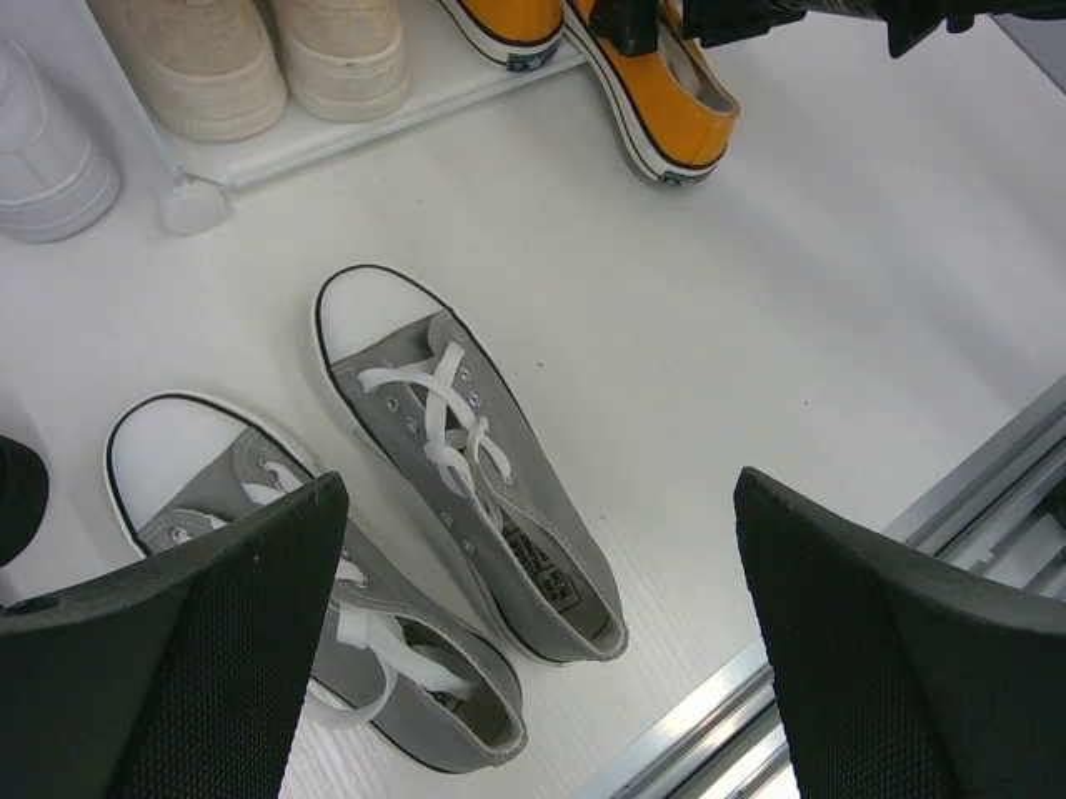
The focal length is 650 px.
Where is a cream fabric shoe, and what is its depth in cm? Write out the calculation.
Location: (345, 62)
Edges: (285, 60), (405, 60)
Span in the image = 405 − 285 = 120 px
True span ≈ 7.3 cm
Depth = focal length × true span / span in the image = 650 × 7.3 / 120 = 39.5 cm
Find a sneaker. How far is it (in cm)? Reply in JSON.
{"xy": [675, 115], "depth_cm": 41.3}
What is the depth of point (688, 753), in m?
0.345
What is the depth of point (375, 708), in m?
0.283
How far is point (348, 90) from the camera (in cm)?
40.1
